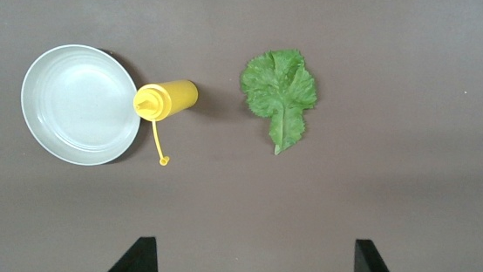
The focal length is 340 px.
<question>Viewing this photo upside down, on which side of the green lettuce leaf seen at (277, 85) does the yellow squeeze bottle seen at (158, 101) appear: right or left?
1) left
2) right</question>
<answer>2)</answer>
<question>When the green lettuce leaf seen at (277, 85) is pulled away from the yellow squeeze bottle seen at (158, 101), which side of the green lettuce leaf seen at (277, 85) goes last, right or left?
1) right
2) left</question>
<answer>2)</answer>
